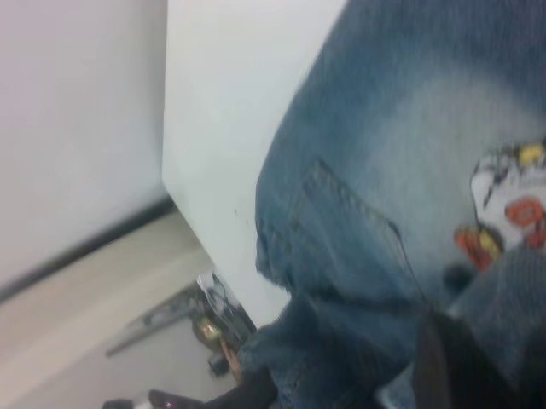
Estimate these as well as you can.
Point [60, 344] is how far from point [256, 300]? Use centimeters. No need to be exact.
Approximately 41 cm.
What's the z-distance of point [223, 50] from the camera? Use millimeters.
It's roughly 378 mm from the lens.
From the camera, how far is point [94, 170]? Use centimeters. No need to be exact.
Around 73 cm.
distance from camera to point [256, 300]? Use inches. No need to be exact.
32 in.
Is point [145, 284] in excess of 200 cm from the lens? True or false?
false
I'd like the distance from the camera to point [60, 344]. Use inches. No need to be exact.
Close to 38 in.
